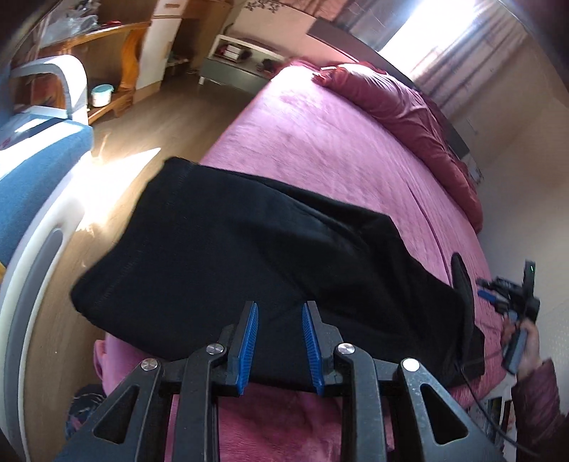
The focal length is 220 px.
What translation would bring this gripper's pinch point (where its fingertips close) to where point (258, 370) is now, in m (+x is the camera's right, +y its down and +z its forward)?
(-0.016, 0.060, 0.022)

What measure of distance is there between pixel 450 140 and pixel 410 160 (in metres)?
1.38

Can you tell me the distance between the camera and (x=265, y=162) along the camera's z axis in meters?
0.31

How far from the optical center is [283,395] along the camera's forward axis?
16.4 cm

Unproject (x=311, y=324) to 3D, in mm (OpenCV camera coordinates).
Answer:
(15, 36, 99)

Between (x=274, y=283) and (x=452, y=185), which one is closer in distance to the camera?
(x=274, y=283)

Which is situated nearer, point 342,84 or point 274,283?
point 274,283

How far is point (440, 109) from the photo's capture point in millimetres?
1261

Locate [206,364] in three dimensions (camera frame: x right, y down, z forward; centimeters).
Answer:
(-2.6, 4.2, 6.8)

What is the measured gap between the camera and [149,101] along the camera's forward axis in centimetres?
90.9

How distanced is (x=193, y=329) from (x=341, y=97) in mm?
1063

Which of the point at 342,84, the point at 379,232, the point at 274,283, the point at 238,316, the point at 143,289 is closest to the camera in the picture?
the point at 143,289

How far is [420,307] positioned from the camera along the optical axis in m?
0.28

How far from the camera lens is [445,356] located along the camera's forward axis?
0.26 m

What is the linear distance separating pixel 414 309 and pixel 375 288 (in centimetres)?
8.9

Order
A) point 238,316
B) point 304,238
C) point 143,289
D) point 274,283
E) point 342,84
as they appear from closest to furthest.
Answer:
point 143,289 → point 238,316 → point 274,283 → point 304,238 → point 342,84

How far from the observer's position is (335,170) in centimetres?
37.5

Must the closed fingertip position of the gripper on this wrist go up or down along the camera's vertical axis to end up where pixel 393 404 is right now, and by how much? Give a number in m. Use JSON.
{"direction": "down", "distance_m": 0.026}

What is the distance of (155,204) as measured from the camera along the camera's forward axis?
0.18 meters

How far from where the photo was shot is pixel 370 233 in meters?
0.29

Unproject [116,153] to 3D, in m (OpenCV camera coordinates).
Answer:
(-0.694, -0.406, 0.673)

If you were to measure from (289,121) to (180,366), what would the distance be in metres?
0.48

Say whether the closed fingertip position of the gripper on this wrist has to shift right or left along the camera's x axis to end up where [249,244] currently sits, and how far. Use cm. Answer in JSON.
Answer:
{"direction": "left", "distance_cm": 2.7}

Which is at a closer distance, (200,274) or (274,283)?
(200,274)

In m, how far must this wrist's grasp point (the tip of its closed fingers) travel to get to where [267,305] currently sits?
0.06

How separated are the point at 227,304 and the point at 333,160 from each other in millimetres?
343
